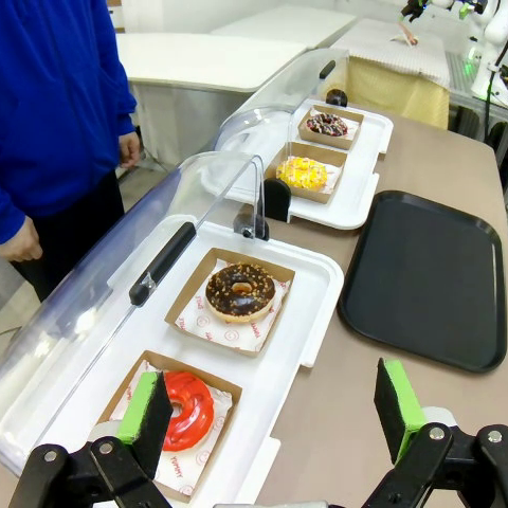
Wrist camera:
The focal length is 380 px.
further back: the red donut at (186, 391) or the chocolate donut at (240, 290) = chocolate donut
